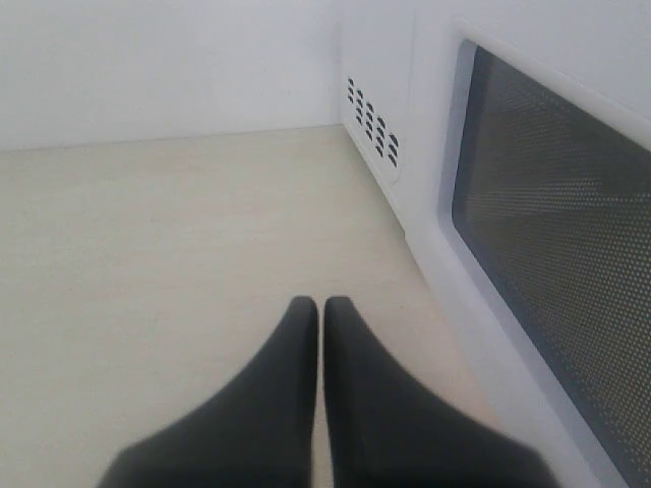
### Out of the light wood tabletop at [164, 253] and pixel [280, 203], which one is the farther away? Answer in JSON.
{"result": "pixel [280, 203]"}

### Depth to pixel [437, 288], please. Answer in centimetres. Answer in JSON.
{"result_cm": 39.3}

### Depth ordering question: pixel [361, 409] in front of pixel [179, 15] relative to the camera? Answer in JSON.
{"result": true}

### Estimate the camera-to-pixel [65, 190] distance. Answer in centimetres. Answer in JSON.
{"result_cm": 54.8}

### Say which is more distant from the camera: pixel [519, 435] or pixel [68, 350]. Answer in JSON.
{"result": "pixel [68, 350]"}

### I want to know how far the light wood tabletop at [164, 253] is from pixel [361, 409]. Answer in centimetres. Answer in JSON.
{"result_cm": 41.0}

